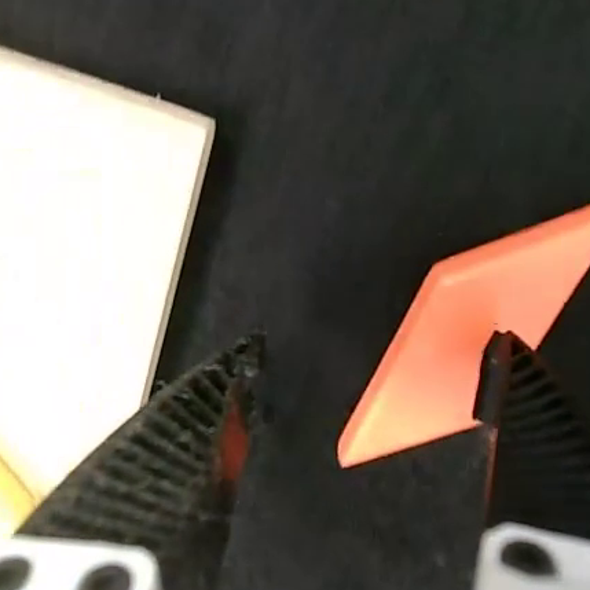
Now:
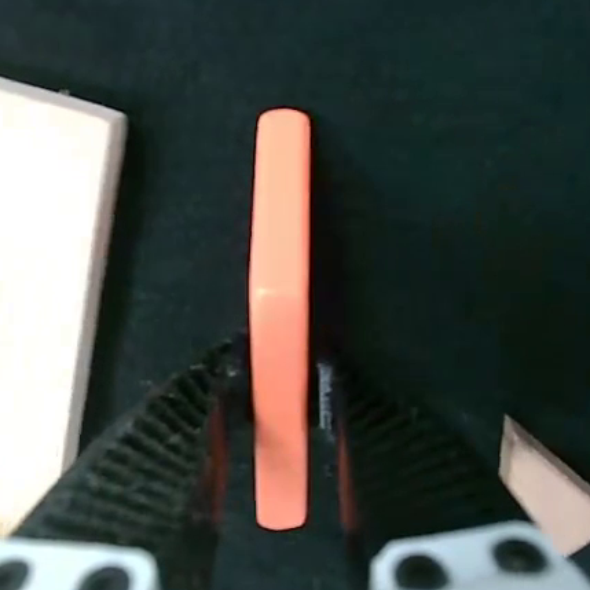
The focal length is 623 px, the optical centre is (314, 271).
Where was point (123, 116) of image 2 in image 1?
[212, 121]
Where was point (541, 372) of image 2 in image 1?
[588, 386]
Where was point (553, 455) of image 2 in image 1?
out of view
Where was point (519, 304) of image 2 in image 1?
[573, 320]
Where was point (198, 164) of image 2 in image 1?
[281, 171]
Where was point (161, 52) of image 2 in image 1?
[256, 63]
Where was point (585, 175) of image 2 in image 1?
out of view
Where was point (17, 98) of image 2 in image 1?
[116, 99]
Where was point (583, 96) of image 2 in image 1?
out of view
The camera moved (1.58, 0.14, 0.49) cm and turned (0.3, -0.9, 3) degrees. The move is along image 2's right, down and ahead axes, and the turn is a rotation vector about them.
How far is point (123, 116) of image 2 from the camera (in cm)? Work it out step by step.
Match in image 1: (212, 121)
Lens distortion: small
With the camera's turn undone = (212, 121) rotated by (-0.3, 0.9, -3) degrees = (215, 130)
Disparity in x = 215 - 123 = 92 px
Pixels from centre = 215 - 314 = -99 px
Depth = (focal length * move right - pixels from centre * move ahead) / disparity = (623 * 1.58 - (-99) * 0.49) / 92 = (984.34 - (-48.51)) / 92 = 1032.85 / 92 = 11.2 cm
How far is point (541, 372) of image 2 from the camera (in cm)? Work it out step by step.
Match in image 1: (588, 386)
Lens distortion: small
With the camera's turn undone = (588, 386) rotated by (-0.3, 0.9, -3) degrees = (606, 375)
Disparity in x = 606 - 541 = 65 px
Pixels from centre = 606 - 314 = 292 px
Depth = (focal length * move right - pixels from centre * move ahead) / disparity = (623 * 1.58 - 292 * 0.49) / 65 = (984.34 - 143.08) / 65 = 841.26 / 65 = 12.9 cm
